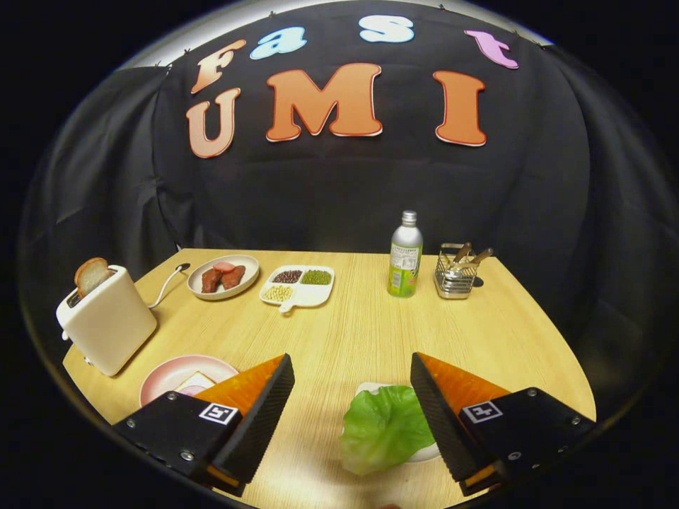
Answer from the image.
Input: Taking the table @ [348, 332] as the closer one, how much farther is the spot at [457, 141]?
(1) 146 mm
(2) 69 mm
(3) 100 mm
(4) 47 mm
Output: 1
Input: Taking the leafy greens @ [385, 428] as the closer one, how much farther is the bread @ [196, 380]?
(1) 23 mm
(2) 11 mm
(3) 48 mm
(4) 99 mm
Output: 3
Input: Taking the spot at [480, 328] as the closer one, how much farther is the spot at [305, 119]?
(1) 258 mm
(2) 77 mm
(3) 172 mm
(4) 115 mm
Output: 1
Input: Taking the spot at [375, 428] as the closer one, how much farther is the spot at [300, 227]?
(1) 2728 mm
(2) 292 mm
(3) 1296 mm
(4) 616 mm
Output: 4
Input: Range to the spot at [323, 355]?
(1) 337 mm
(2) 110 mm
(3) 590 mm
(4) 193 mm
Output: 1
Input: What is the distance between the camera and the spot at [451, 322]?
(1) 44 mm
(2) 186 mm
(3) 381 mm
(4) 91 mm
Output: 3
Input: Give an estimate of the distance between the bread @ [196, 380] and the table @ [348, 332].
(1) 507 mm
(2) 274 mm
(3) 148 mm
Output: 2
Input: Find the real distance, not the image one, between the spot at [457, 141] and the leafy greens @ [385, 428].
(1) 757 mm
(2) 187 mm
(3) 298 mm
(4) 475 mm
Output: 1
